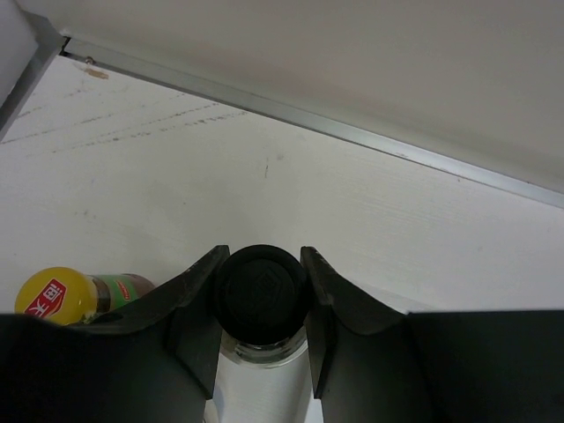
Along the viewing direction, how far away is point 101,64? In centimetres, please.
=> Depth: 42.4 centimetres.
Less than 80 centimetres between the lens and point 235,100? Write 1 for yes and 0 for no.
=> 1
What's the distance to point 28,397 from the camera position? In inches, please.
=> It's roughly 1.4 inches from the lens.
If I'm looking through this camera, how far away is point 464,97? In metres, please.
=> It's roughly 0.340 metres from the lens.
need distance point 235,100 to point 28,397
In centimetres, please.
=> approx 41.5 centimetres
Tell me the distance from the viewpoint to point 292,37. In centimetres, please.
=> I'd estimate 33.5 centimetres.
